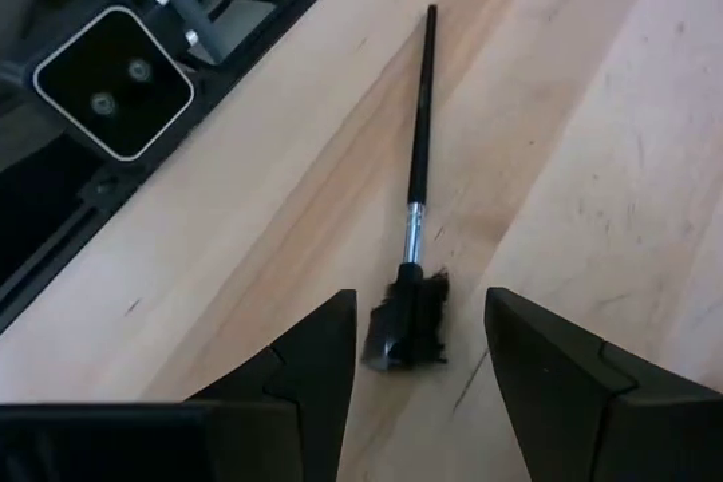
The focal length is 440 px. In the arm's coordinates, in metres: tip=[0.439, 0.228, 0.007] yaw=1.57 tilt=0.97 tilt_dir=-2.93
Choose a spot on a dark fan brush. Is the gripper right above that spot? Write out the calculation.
Dark fan brush: pixel (405, 346)
Where the gripper would land: (436, 320)
Offset right in the picture: about -0.008 m
Offset up in the picture: about -0.006 m
Picture right, in the arm's axes = (cos(yaw), sin(yaw)) = (cos(1.57), sin(1.57)) = (0.001, 1.000)
Picture up, in the arm's axes = (-sin(yaw), cos(yaw)) = (-1.000, 0.001)
Move = offset right * picture right + offset up * picture up = -0.008 * (0.001, 1.000) + (-0.006) * (-1.000, 0.001) = (0.006, -0.008) m
Target = tip + move = (0.439, 0.228) + (0.006, -0.008) = (0.445, 0.220) m
Distance to move = sqrt(0.006^2 + (-0.008)^2) = 0.010 m
Lined up (within 0.02 m)? 0.010 < 0.02, so yes
